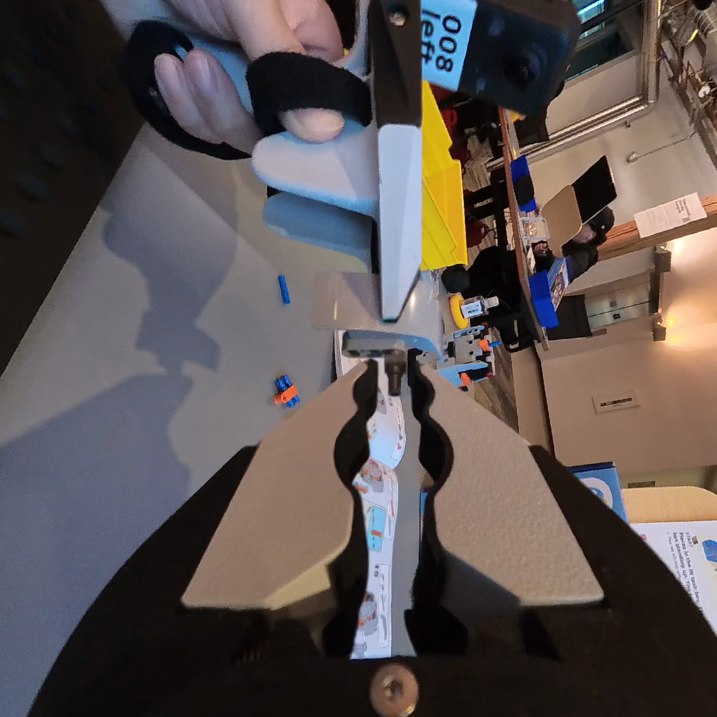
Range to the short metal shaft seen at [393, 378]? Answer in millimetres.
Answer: Approximately 148 mm
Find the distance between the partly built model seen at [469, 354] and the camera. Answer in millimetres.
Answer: Approximately 516 mm
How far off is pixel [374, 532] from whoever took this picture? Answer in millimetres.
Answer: Approximately 386 mm
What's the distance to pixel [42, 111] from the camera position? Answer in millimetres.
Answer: Approximately 221 mm
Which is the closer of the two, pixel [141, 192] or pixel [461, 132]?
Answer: Pixel [141, 192]
